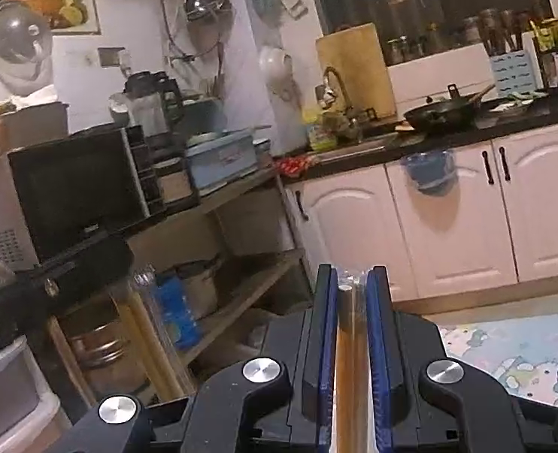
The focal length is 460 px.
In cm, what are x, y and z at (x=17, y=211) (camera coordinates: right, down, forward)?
(-58.0, -1.5, 90.5)

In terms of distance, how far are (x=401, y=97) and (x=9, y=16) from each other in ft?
5.65

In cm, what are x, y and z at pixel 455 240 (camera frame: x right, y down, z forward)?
(65.9, 6.3, 165.4)

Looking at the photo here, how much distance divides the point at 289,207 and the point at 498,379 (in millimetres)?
1400

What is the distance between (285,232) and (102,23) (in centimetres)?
112.6

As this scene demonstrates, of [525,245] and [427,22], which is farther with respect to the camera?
[427,22]

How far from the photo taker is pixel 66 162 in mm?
1021

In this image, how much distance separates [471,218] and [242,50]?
1272 millimetres

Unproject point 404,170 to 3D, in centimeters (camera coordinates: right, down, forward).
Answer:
(45.0, -19.8, 161.5)

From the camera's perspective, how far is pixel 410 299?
1.82 metres

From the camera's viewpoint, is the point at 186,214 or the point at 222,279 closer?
the point at 186,214

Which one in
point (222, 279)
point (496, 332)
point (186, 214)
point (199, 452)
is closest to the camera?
point (199, 452)

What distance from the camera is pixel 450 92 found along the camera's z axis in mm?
1946

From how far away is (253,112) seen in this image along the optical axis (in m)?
2.10

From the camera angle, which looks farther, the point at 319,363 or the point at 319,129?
the point at 319,129

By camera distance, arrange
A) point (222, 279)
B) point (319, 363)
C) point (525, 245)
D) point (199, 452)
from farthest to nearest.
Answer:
point (222, 279)
point (525, 245)
point (319, 363)
point (199, 452)

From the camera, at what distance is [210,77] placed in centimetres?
207.6

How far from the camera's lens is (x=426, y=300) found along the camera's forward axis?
1.79m

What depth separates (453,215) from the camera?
1619 millimetres

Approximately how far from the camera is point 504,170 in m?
1.49

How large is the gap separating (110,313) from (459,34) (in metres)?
1.88

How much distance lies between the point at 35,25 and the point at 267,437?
4.992 feet

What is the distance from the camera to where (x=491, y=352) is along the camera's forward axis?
583 millimetres
